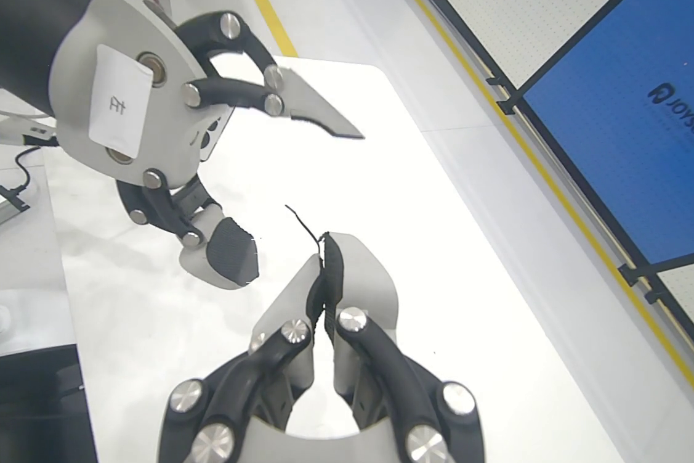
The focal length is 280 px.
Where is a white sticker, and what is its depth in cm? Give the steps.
Position in the image: (124, 83)
Edges: (115, 149), (125, 55)
Apparent size = √((125 − 115)² + (149 − 55)²) = 95 px
Real size ≈ 3.8 cm
Depth = focal length × real size ÷ apparent size = 280 × 3.8 ÷ 95 = 11.2 cm
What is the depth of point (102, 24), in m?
0.101
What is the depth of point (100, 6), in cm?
9.9
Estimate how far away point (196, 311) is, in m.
0.291
